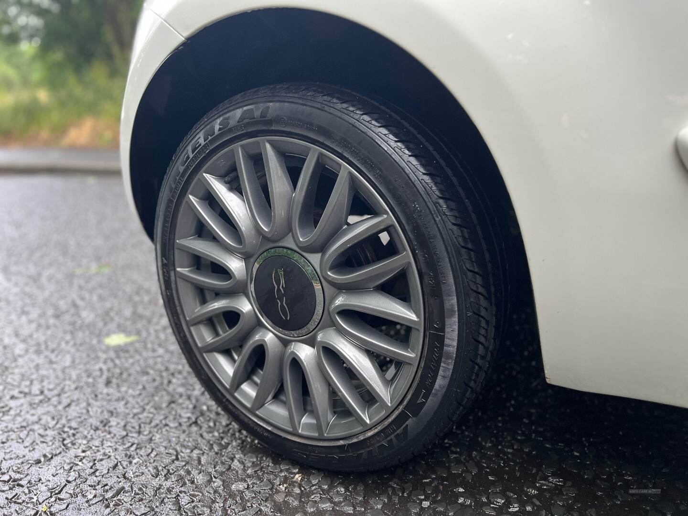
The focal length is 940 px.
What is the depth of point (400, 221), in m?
1.214
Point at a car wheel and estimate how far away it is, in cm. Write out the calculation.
Location: (328, 274)
Opposite edges: (240, 95), (413, 453)
Size in the image = sqrt((413 - 240)^2 + (453 - 95)^2) = 398 px
Physical size ≈ 55.2 cm
Distance = focal length * physical size / size in the image = 940 * 55.2 / 398 = 130.4 cm
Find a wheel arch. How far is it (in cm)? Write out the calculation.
Location: (302, 62)
Opposite edges: (153, 76), (475, 126)
Size in the image = sqrt((475 - 153)^2 + (126 - 76)^2) = 326 px
Physical size ≈ 45.6 cm
Distance = focal length * physical size / size in the image = 940 * 45.6 / 326 = 131.5 cm
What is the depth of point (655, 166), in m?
1.064
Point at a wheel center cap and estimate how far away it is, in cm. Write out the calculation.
Location: (287, 292)
Opposite edges: (269, 249), (305, 334)
Size in the image = sqrt((305 - 269)^2 + (334 - 249)^2) = 92 px
Physical size ≈ 13.1 cm
Distance = focal length * physical size / size in the image = 940 * 13.1 / 92 = 133.8 cm
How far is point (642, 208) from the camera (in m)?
1.075
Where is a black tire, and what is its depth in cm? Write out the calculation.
Location: (424, 227)
Opposite edges: (281, 84), (455, 420)
Size in the image = sqrt((455 - 281)^2 + (420 - 84)^2) = 378 px
Physical size ≈ 49.7 cm
Distance = focal length * physical size / size in the image = 940 * 49.7 / 378 = 123.6 cm
